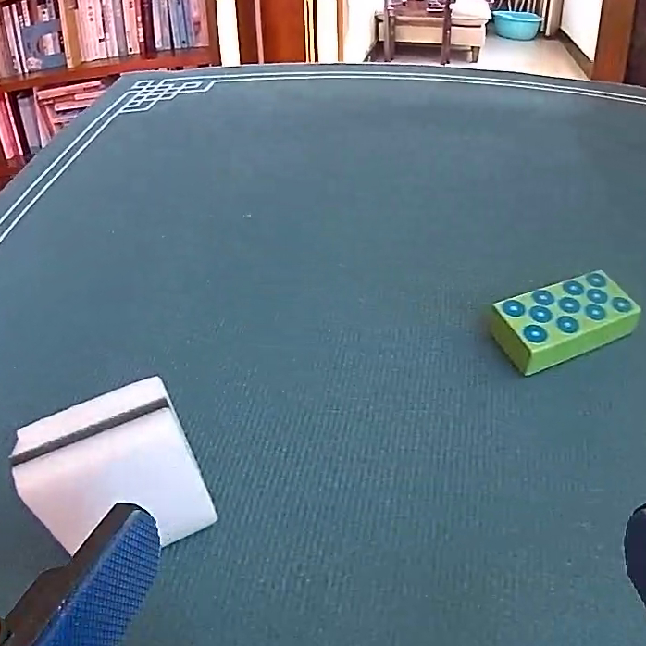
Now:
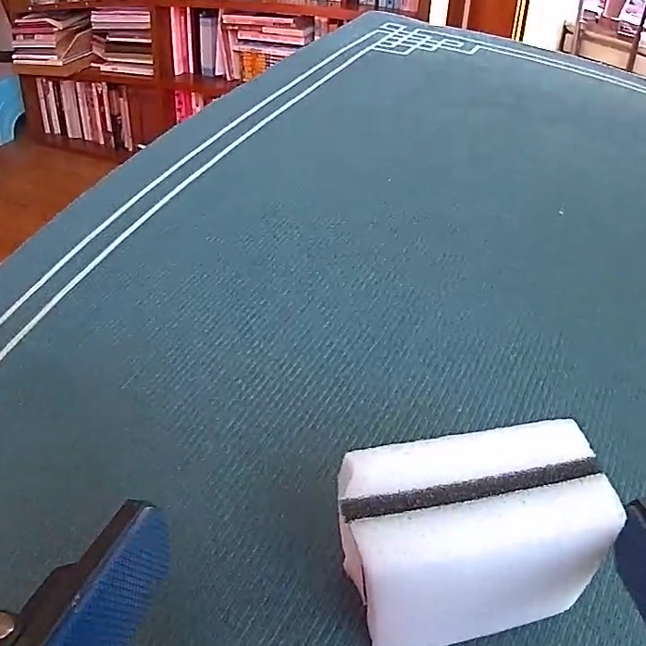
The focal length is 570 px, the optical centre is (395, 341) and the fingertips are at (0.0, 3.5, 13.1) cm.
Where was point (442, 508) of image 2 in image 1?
[59, 450]
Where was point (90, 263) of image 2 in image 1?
out of view
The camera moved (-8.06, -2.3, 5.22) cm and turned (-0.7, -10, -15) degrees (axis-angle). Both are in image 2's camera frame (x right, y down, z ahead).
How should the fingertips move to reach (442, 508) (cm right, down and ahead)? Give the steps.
Same point in image 1: (59, 450)
Lens distortion: too large to triangulate
Depth by eye ≈ 9.9 cm
Right of the camera = (x − centre x) × depth ÷ focal length = (442 − 395) × 9.9 ÷ 570 = 0.8 cm
Down from the camera = (y − centre y) × depth ÷ focal length = (508 − 341) × 9.9 ÷ 570 = 2.9 cm
Offset = (right, down, depth) − fingertips = (0.8, 2.9, 9.9) − (0.0, 3.5, 13.1) = (0.8, -0.6, -3.2) cm
Between the fingers? maybe
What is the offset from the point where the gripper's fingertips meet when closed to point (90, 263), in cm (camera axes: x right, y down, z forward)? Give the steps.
Same point in image 1: out of view, so can't triangulate
Depth by eye ≈ 20.4 cm
Right of the camera ≈ -12.3 cm
Down from the camera ≈ -3.1 cm
Offset = (right, down, depth) − fingertips = (-12.3, -3.1, 20.4) − (0.0, 3.5, 13.1) = (-12.3, -6.6, 7.3) cm
Between the fingers? no
